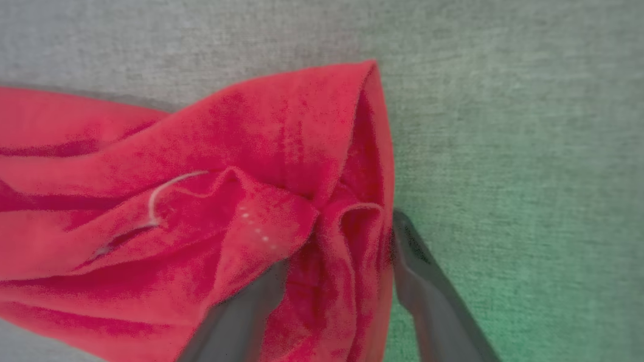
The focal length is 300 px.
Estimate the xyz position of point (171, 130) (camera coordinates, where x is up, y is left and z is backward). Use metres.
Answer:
(0.015, 0.044, -0.091)

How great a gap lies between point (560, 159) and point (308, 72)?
0.234 ft

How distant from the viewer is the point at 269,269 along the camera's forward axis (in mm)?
79

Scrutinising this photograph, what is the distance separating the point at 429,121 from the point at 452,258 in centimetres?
4.0

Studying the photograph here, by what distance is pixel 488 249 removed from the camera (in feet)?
0.272

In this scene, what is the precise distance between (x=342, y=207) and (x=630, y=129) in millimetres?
77

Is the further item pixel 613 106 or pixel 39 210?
pixel 39 210

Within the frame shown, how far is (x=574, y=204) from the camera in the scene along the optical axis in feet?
0.248

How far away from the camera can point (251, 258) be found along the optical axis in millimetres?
78

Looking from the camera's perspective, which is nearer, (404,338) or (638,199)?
(638,199)

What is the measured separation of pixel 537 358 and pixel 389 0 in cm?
11.3

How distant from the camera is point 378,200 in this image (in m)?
0.088

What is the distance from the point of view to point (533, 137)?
7.6 cm

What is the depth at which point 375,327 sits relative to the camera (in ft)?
0.315

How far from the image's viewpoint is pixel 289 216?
0.276 feet

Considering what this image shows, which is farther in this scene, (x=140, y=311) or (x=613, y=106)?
(x=140, y=311)

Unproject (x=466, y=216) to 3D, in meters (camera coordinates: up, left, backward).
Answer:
(-0.010, -0.041, -0.083)

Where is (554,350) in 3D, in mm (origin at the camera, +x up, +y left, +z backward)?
(-51, -70, -83)

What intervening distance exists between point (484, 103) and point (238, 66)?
0.070 metres

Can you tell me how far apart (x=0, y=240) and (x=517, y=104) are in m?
0.176

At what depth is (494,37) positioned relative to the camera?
7.4cm
